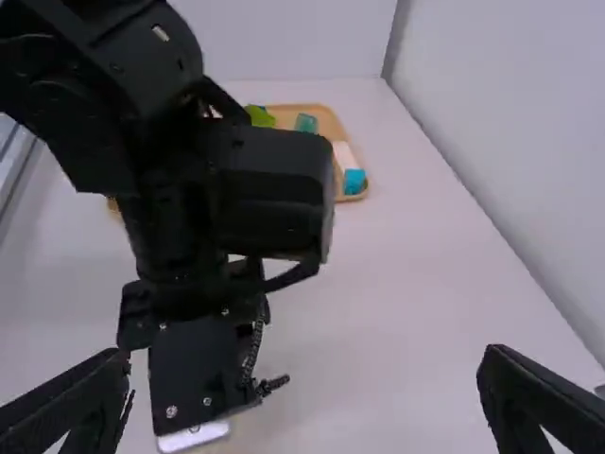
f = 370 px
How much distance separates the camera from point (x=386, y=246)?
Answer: 0.505 m.
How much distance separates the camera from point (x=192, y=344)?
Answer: 0.230 m.
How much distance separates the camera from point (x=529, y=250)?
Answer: 0.521 m.
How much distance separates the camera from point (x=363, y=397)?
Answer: 0.367 m.
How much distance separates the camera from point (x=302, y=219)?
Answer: 0.185 m.
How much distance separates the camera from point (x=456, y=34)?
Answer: 0.627 m.
